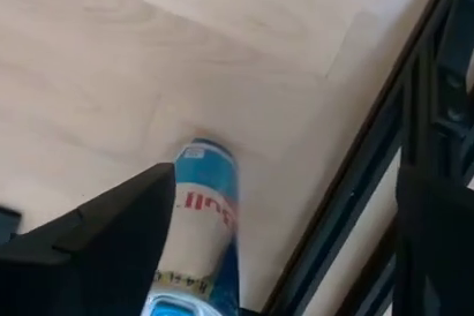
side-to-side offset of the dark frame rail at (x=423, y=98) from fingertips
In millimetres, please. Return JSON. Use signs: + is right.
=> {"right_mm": 77}
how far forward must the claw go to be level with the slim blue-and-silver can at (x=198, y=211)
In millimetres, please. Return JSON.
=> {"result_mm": 44}
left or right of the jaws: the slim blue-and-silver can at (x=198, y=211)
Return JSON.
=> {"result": "left"}
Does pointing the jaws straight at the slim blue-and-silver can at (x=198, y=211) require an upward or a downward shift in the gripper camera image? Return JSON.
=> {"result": "down"}
